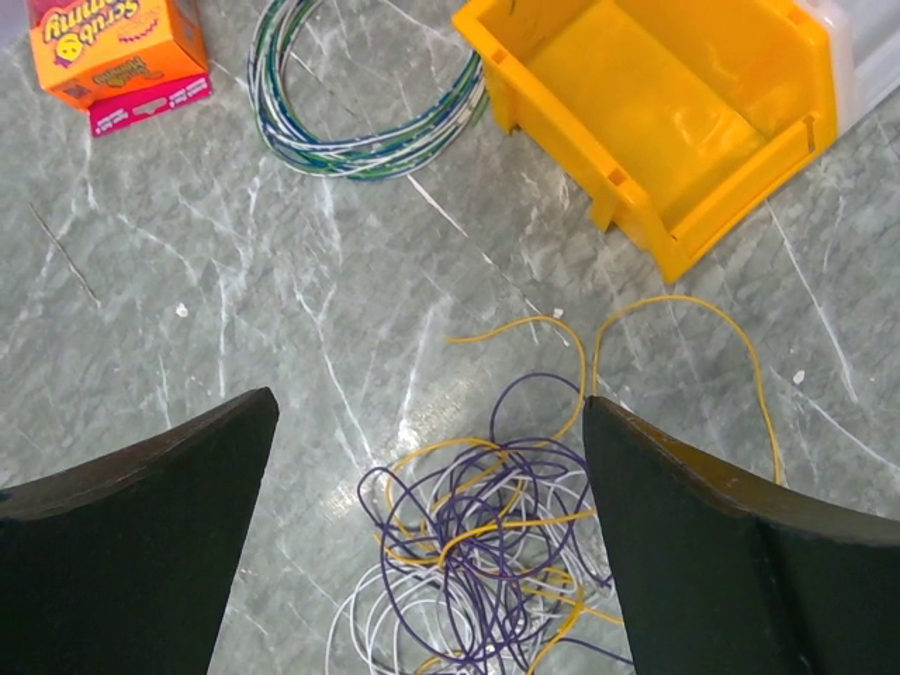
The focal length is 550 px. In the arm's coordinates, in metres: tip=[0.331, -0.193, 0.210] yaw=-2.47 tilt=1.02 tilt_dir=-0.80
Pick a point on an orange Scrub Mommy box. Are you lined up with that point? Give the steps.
Orange Scrub Mommy box: at (99, 49)
Where the gripper would land if lowered vertically: (490, 412)
Offset right in the image: about -0.261 m
Offset up in the image: about 0.238 m
Image right, in the arm's axes = (cos(yaw), sin(yaw)) = (cos(-2.47), sin(-2.47)) = (-0.783, -0.622)
Image up, in the arm's axes = (-sin(yaw), cos(yaw)) = (0.622, -0.783)
Move = offset right * image right + offset up * image up = -0.261 * (-0.783, -0.622) + 0.238 * (0.622, -0.783) = (0.352, -0.024) m
Goal = tip + move = (0.331, -0.193) + (0.352, -0.024) = (0.683, -0.217) m
Distance to move = sqrt(0.352^2 + (-0.024)^2) = 0.353 m
Lined up (within 0.02 m)? 0.353 >= 0.02, so no
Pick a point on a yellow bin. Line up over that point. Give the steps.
Yellow bin: at (679, 108)
Where the gripper would land if lowered vertically: (490, 412)
Offset right in the image: about 0.119 m
Offset up in the image: about 0.188 m
Image right, in the arm's axes = (cos(yaw), sin(yaw)) = (cos(-2.47), sin(-2.47)) = (-0.783, -0.622)
Image up, in the arm's axes = (-sin(yaw), cos(yaw)) = (0.622, -0.783)
Move = offset right * image right + offset up * image up = 0.119 * (-0.783, -0.622) + 0.188 * (0.622, -0.783) = (0.024, -0.221) m
Goal = tip + move = (0.331, -0.193) + (0.024, -0.221) = (0.355, -0.414) m
Distance to move = sqrt(0.024^2 + (-0.221)^2) = 0.222 m
Lined up before moving (within 0.02 m)? 0.222 >= 0.02, so no
